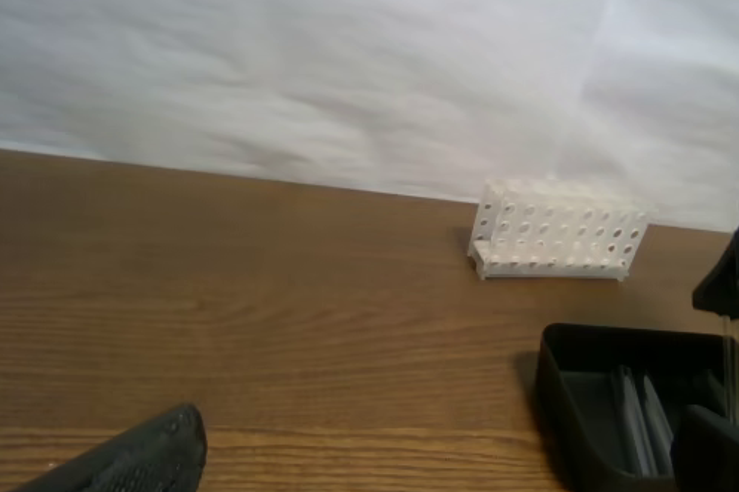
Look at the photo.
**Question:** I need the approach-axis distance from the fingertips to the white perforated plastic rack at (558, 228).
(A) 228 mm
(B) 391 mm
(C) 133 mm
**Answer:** B

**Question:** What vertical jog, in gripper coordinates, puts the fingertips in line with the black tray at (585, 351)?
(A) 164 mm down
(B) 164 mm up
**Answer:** A

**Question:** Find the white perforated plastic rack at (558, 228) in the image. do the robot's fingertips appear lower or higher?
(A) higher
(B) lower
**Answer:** B

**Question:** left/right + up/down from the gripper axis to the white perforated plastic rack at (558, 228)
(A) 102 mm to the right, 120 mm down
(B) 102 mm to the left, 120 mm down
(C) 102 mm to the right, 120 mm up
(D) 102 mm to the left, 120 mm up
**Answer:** A

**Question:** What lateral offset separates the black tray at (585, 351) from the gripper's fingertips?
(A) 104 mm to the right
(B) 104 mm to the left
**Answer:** A

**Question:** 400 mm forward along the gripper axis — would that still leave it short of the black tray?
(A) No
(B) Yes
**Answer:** A

